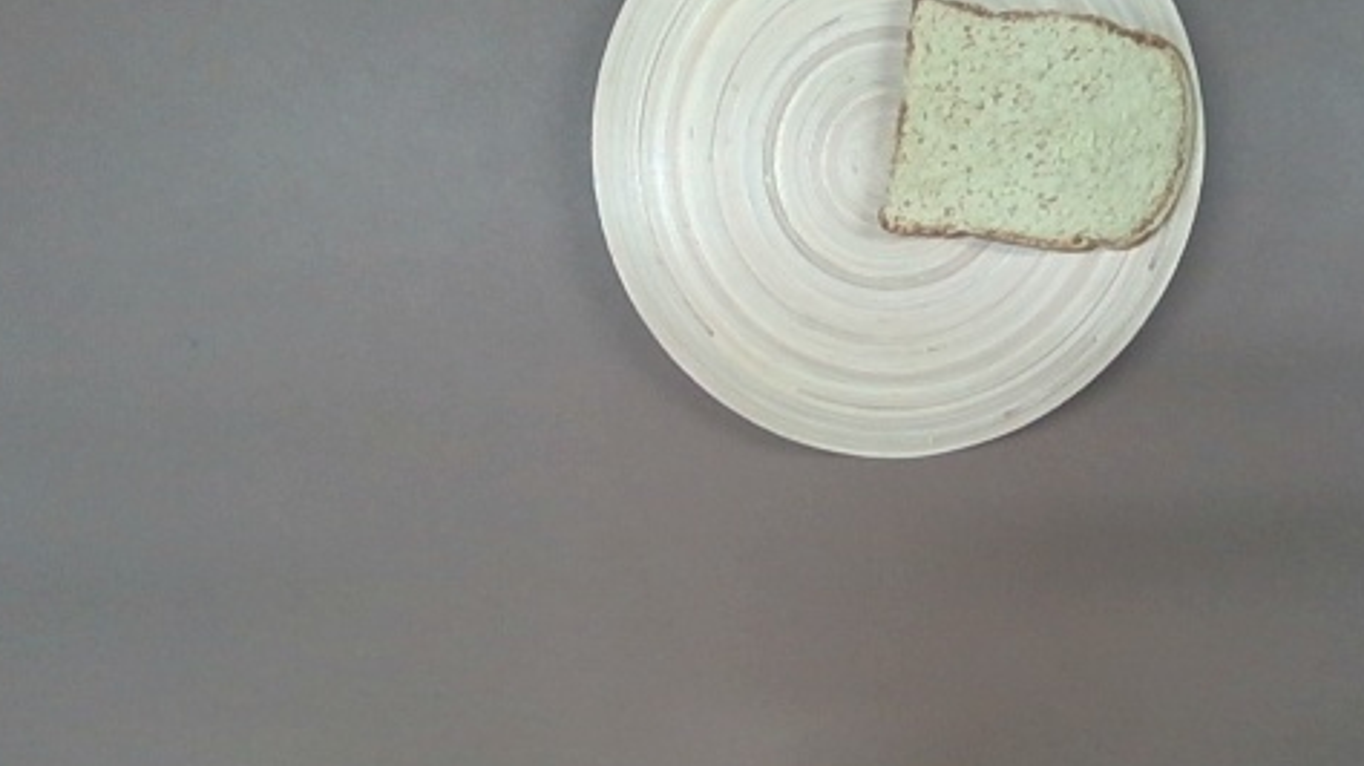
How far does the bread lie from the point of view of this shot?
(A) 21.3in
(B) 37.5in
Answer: A
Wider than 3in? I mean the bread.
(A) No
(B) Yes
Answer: B
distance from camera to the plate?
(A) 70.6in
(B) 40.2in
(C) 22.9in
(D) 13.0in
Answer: C
